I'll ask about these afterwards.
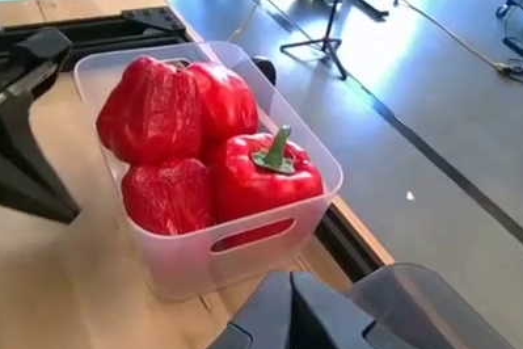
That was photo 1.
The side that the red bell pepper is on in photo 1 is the left.
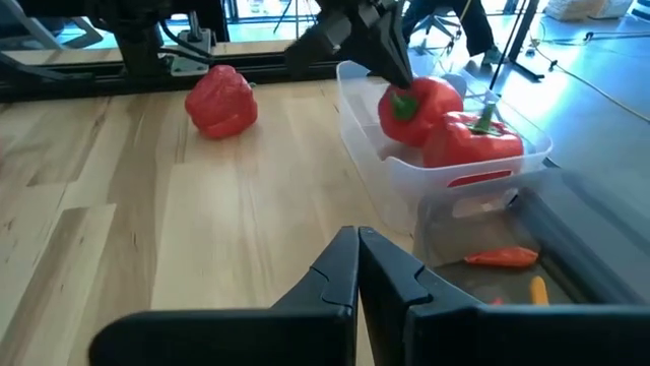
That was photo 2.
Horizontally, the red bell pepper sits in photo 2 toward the left.
